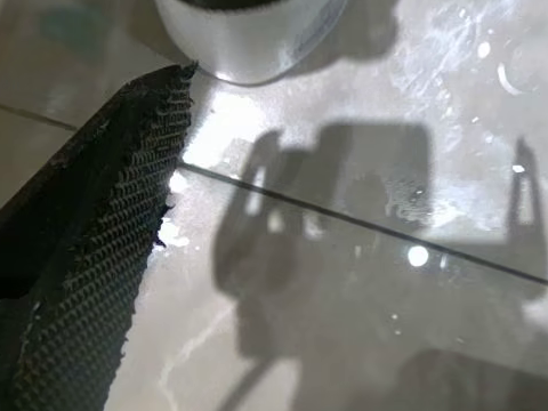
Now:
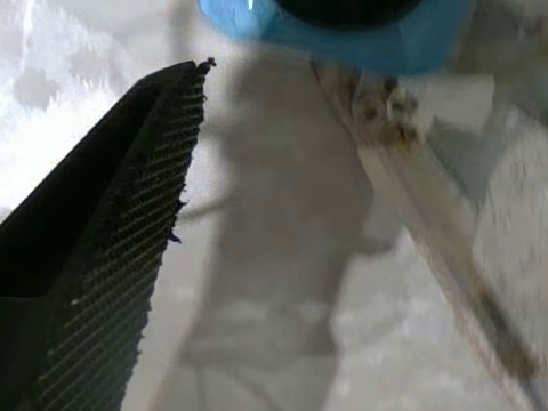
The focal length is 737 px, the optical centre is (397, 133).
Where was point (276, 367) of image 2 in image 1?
out of view
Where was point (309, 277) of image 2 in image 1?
out of view
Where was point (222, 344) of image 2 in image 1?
out of view
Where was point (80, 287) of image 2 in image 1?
on the gripper
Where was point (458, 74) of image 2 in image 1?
out of view
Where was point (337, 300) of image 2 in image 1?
out of view
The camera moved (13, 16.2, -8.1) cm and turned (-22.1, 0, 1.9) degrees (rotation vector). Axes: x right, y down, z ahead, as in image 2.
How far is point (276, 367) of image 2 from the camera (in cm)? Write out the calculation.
Same point in image 1: out of view, so can't triangulate
Depth ≈ 53.0 cm
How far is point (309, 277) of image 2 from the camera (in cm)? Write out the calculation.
Same point in image 1: out of view, so can't triangulate
Depth ≈ 51.5 cm
